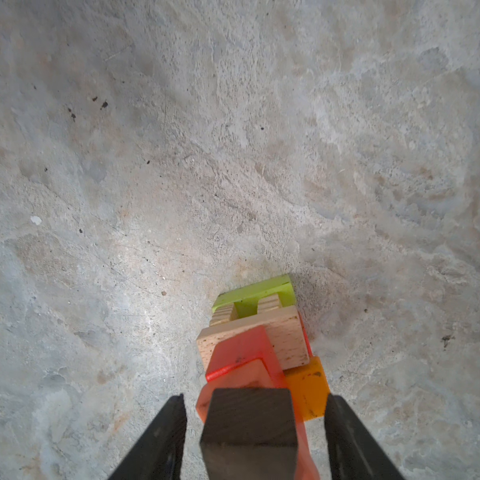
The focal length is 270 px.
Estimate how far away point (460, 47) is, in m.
0.19
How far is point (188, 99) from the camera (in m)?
0.20
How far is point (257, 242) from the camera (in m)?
0.22
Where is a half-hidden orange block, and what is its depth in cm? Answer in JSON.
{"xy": [306, 379], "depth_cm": 15.3}
